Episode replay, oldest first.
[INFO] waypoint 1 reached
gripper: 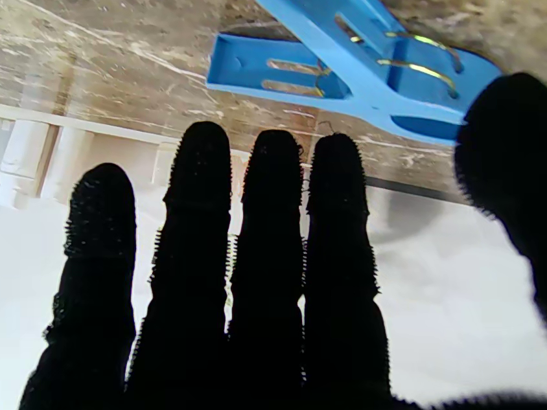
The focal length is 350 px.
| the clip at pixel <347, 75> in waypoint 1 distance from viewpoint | 14 centimetres |
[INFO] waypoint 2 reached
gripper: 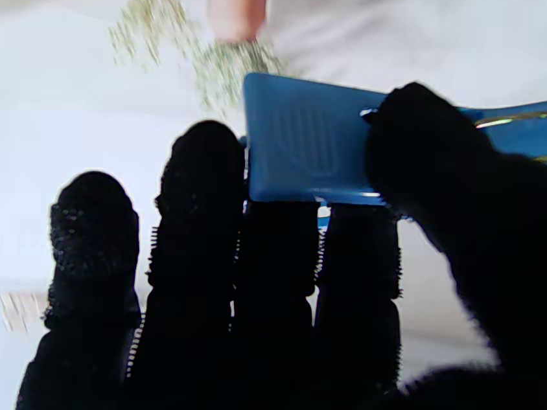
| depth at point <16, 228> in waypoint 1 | 65 centimetres |
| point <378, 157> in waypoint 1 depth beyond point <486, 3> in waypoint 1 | 27 centimetres |
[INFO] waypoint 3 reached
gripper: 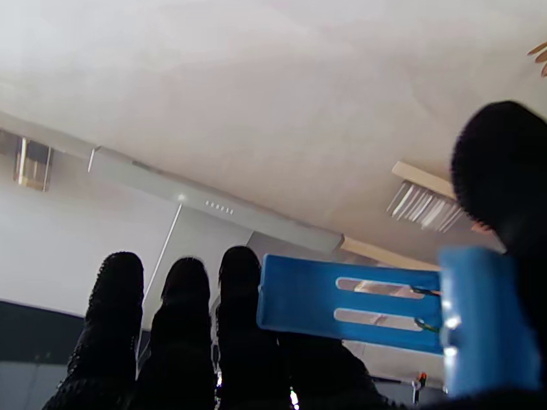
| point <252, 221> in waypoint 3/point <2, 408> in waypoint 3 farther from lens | point <2, 408> in waypoint 3 |
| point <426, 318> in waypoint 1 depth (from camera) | 59 centimetres |
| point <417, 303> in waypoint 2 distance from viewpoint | 69 centimetres |
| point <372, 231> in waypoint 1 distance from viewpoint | 60 centimetres |
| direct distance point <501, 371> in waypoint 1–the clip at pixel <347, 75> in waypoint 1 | 62 centimetres |
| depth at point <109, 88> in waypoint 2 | 55 centimetres |
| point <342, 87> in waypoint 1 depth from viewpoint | 17 centimetres |
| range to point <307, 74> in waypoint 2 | 54 centimetres |
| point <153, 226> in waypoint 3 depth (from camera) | 77 centimetres |
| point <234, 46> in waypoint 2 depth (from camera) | 52 centimetres |
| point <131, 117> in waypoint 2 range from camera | 57 centimetres |
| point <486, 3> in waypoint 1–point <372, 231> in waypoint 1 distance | 50 centimetres |
